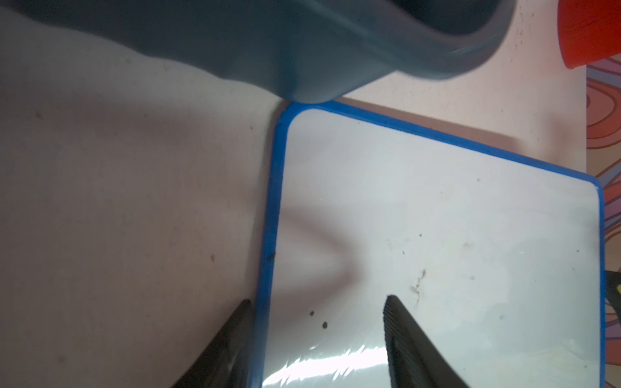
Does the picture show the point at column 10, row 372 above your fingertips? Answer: No.
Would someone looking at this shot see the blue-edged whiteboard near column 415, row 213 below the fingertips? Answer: No.
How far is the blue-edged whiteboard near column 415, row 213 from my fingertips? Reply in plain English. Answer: Right now, the blue-edged whiteboard near column 415, row 213 is 9.3 centimetres from the gripper tips.
